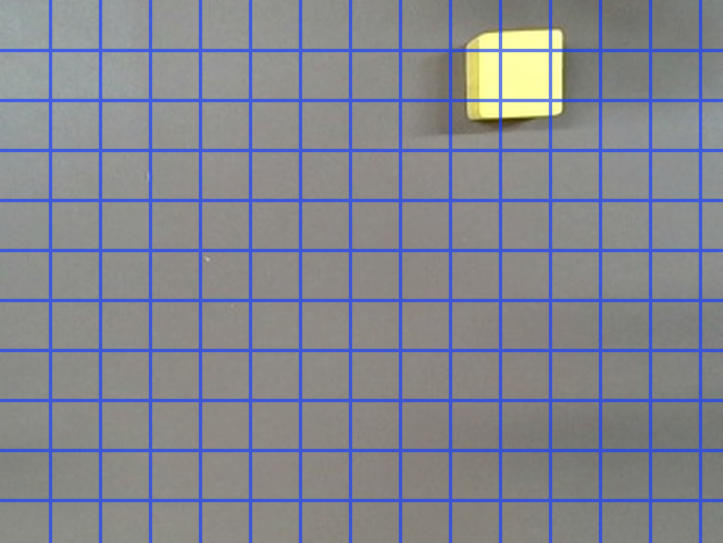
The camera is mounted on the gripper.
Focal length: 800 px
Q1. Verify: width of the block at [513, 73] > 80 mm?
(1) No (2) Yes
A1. (1)

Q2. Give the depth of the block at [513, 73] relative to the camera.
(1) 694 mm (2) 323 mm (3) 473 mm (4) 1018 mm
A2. (3)

